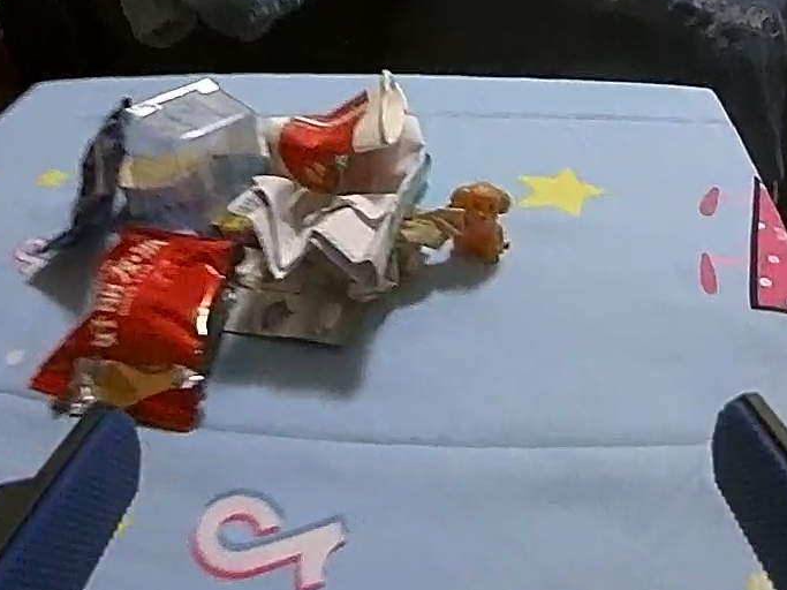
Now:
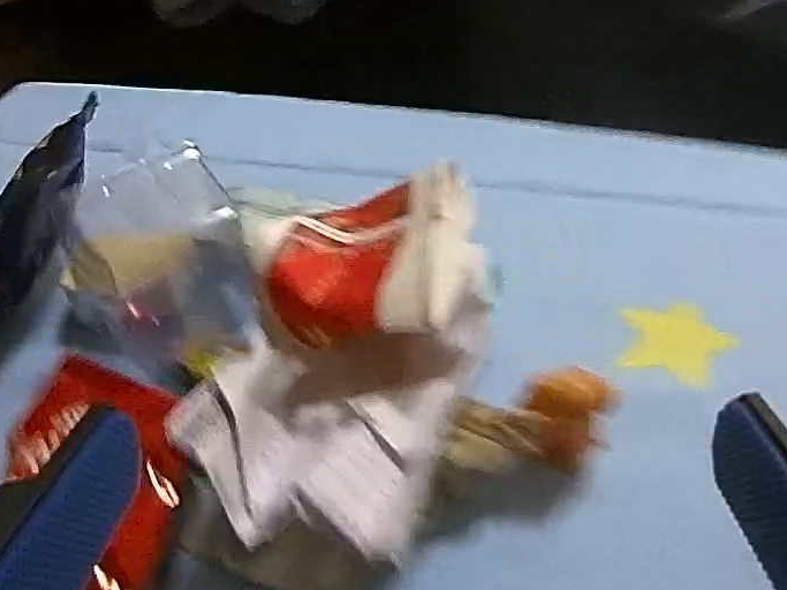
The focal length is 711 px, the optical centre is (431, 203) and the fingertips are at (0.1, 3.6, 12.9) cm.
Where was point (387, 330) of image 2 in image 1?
[360, 151]
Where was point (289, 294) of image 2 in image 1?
[294, 147]
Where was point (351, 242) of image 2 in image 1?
[330, 124]
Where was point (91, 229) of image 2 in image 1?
[141, 149]
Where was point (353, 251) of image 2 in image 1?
[332, 127]
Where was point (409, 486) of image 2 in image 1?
[383, 239]
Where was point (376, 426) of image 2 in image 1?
[357, 207]
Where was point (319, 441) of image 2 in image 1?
[321, 218]
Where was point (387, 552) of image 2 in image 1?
[375, 270]
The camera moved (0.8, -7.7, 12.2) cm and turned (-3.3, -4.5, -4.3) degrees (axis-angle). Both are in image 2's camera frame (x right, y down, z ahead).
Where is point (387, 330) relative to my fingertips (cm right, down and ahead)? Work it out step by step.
Match in image 1: (360, 151)
Lens distortion: small
Without the rotation = (360, 151) rotated by (3.3, 4.5, 4.3) degrees = (421, 107)
Disparity in y = 107 - 330 = -223 px
Pixels from centre = 107 - 203 = -96 px
Depth = (focal length * move down - pixels from centre * move ahead) / disparity = (711 * (-7.7) - (-96) * 12.2) / (-223) = (-5474.7 - (-1171.2)) / (-223) = -4303.5 / (-223) = 19.3 cm
Right of the camera = (x - centre x) * depth / focal length = (387 - 431) * 19.3 / 711 = -1.2 cm
Down from the camera = (y - centre y) * depth / focal length = (330 - 203) * 19.3 / 711 = 3.4 cm
Offset = (right, down, depth) - fingertips = (-1.2, 3.4, 19.3) - (0.1, 3.6, 12.9) = (-1.3, -0.2, 6.4) cm
Would closing now pinch that exact spot? no
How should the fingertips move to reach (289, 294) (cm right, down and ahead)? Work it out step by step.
Match in image 1: (294, 147)
Lens distortion: small
Without the rotation = (294, 147) rotated by (3.3, 4.5, 4.3) degrees = (356, 98)
Disparity in y = 98 - 294 = -196 px
Pixels from centre = 98 - 203 = -105 px
Depth = (focal length * move down - pixels from centre * move ahead) / disparity = (711 * (-7.7) - (-105) * 12.2) / (-196) = (-5474.7 - (-1281)) / (-196) = -4193.7 / (-196) = 21.4 cm
Right of the camera = (x - centre x) * depth / focal length = (289 - 431) * 21.4 / 711 = -4.3 cm
Down from the camera = (y - centre y) * depth / focal length = (294 - 203) * 21.4 / 711 = 2.7 cm
Offset = (right, down, depth) - fingertips = (-4.3, 2.7, 21.4) - (0.1, 3.6, 12.9) = (-4.4, -0.9, 8.5) cm
Would closing now pinch that exact spot? no
